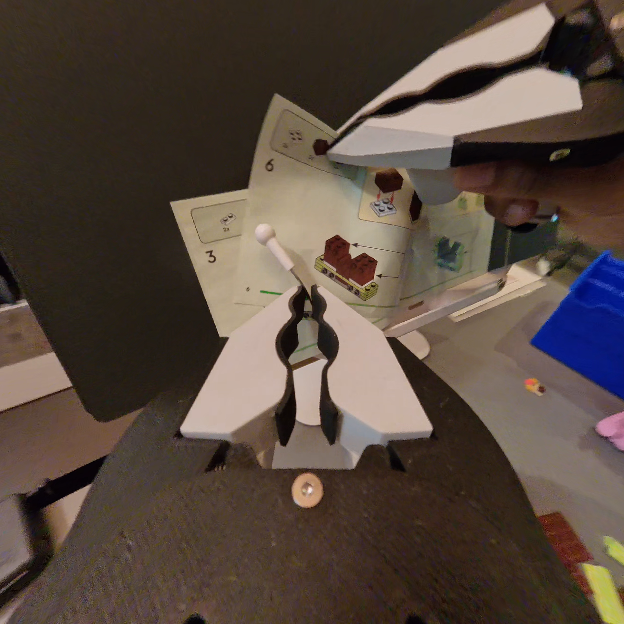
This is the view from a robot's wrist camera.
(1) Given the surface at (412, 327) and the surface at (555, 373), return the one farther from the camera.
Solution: the surface at (555, 373)
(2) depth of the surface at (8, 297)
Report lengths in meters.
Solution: 1.290 m
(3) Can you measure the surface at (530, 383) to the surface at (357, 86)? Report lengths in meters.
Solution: 0.392 m
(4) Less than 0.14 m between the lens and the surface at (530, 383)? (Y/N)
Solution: N
